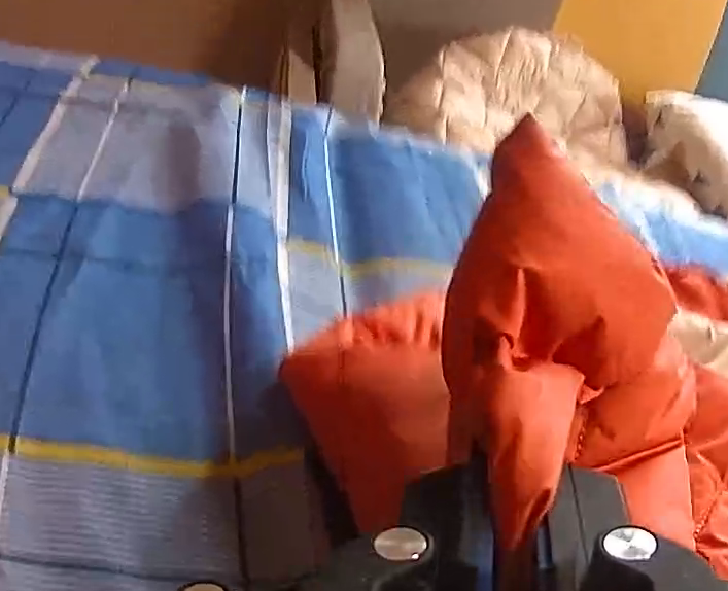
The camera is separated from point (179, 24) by 1.329 m.
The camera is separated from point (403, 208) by 0.433 m.
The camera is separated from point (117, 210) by 0.338 m.
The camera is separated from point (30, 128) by 0.369 m.
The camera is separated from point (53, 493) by 0.214 m.
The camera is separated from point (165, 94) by 0.443 m.
